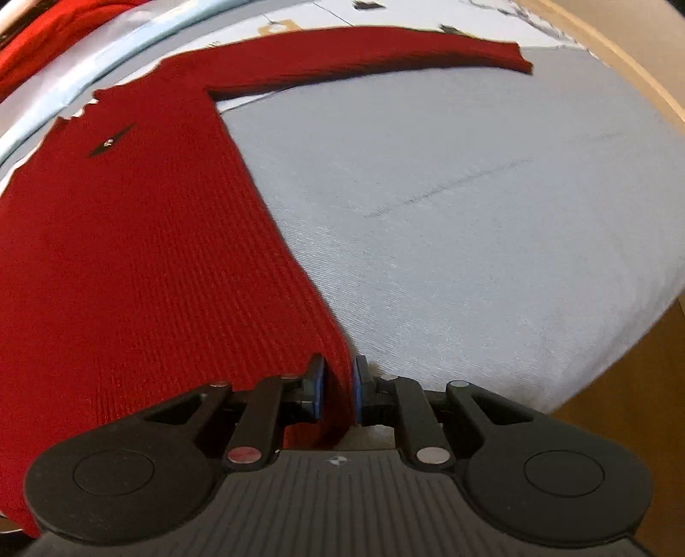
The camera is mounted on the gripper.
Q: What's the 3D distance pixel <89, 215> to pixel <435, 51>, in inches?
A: 15 in
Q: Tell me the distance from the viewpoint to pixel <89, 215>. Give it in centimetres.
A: 20 cm
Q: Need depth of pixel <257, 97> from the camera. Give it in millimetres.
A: 290 mm
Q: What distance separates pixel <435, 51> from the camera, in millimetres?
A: 275 mm
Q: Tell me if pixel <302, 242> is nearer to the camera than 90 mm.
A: nope
